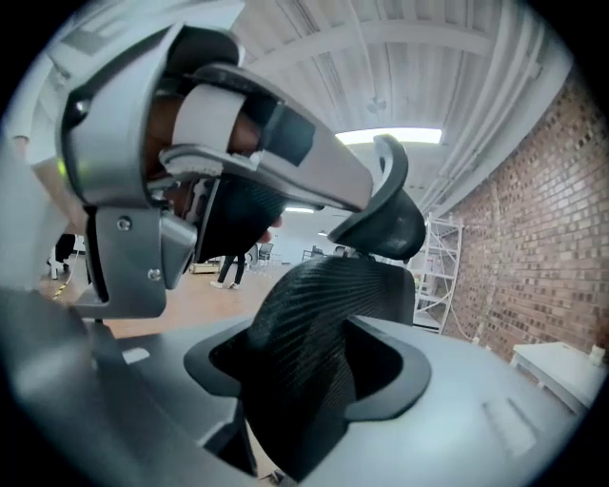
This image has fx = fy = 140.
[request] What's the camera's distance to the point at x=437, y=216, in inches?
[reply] Approximately 108.9 in
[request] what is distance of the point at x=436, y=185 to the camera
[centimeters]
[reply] Approximately 193.7 cm
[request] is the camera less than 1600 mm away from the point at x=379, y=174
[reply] No
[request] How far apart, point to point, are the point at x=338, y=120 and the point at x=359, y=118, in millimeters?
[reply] Approximately 304 mm
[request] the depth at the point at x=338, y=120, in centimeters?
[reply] Approximately 167.6 cm
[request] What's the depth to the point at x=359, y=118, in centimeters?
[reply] Approximately 154.9 cm
